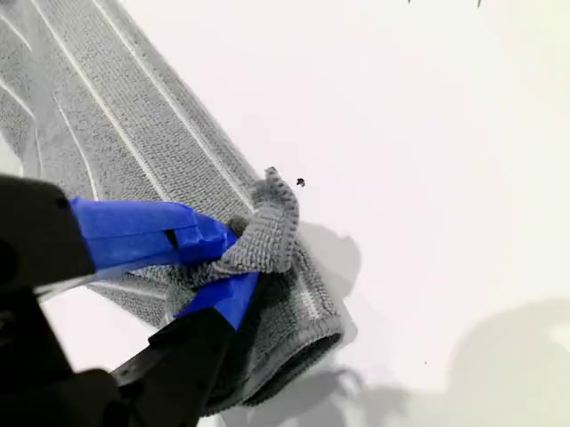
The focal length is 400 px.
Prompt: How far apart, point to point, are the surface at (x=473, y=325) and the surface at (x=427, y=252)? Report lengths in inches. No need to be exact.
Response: approximately 1 in

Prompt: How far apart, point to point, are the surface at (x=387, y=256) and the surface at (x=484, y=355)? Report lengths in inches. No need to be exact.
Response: approximately 2 in

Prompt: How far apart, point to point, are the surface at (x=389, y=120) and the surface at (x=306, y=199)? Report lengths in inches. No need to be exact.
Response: approximately 2 in

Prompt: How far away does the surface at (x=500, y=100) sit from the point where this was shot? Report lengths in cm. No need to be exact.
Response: approximately 13 cm

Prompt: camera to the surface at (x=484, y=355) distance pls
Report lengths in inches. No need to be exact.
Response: approximately 5 in

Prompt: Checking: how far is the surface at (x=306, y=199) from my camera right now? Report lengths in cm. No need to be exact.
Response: approximately 17 cm

